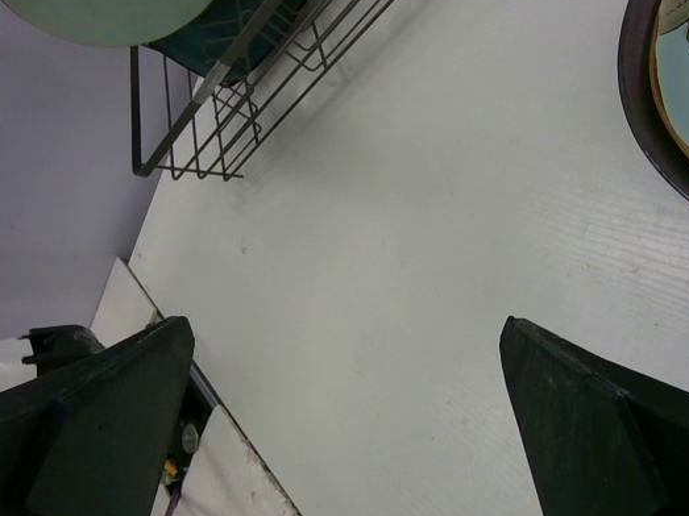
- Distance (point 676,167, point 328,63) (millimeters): 345
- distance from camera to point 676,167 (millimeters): 229
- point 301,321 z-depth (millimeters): 445
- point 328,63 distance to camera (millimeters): 495
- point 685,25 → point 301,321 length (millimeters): 328
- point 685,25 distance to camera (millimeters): 242
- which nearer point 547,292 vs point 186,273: point 547,292
